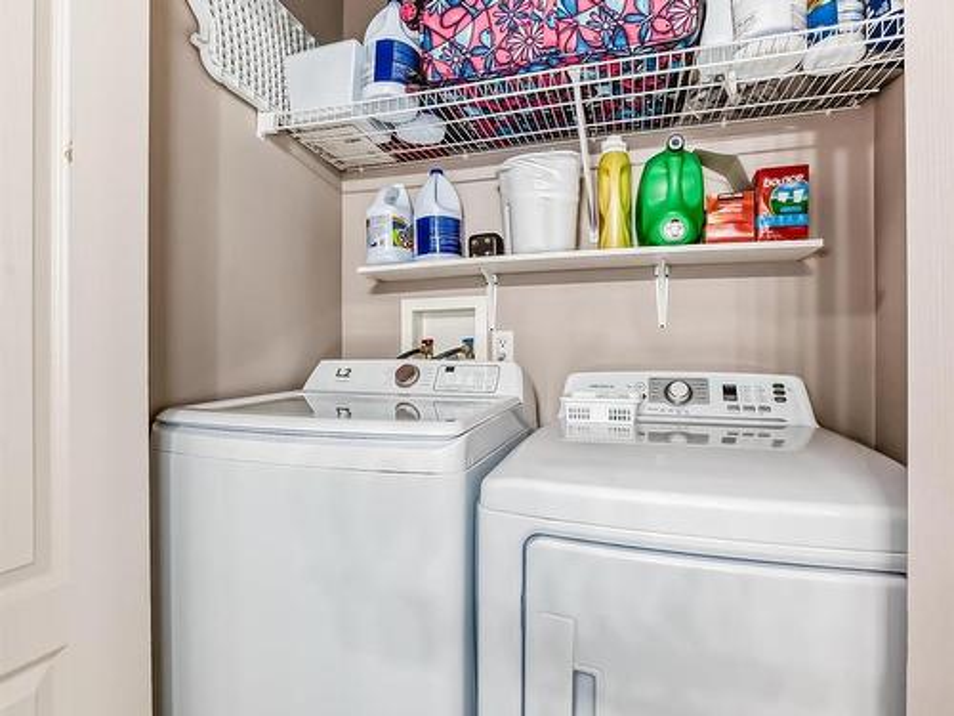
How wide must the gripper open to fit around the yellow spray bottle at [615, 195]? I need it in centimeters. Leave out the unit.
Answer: 8.7
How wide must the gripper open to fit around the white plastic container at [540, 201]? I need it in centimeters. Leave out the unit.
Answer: 21.3
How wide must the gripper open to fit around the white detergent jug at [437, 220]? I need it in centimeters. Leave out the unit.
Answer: 13.3
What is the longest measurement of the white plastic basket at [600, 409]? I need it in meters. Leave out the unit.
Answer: 0.182
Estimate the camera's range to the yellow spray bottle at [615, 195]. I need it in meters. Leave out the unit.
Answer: 1.538
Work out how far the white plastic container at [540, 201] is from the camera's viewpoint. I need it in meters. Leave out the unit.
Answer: 1.544
